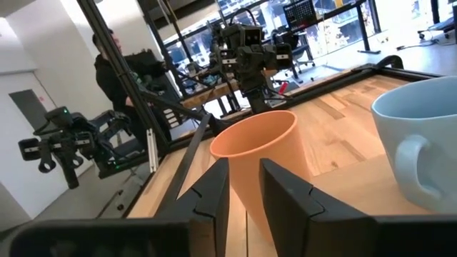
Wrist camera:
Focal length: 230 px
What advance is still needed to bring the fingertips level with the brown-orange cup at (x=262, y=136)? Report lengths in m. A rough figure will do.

Still 0.14 m.

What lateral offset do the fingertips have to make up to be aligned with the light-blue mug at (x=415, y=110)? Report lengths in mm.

Maybe 181 mm right.

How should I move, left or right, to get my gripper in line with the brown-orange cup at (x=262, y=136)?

For the brown-orange cup at (x=262, y=136), it's right.

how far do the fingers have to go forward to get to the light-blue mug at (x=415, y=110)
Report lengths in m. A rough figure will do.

0.13 m forward.

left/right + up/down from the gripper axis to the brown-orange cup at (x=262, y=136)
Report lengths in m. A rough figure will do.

You'd move 0.03 m right and 0.04 m down.

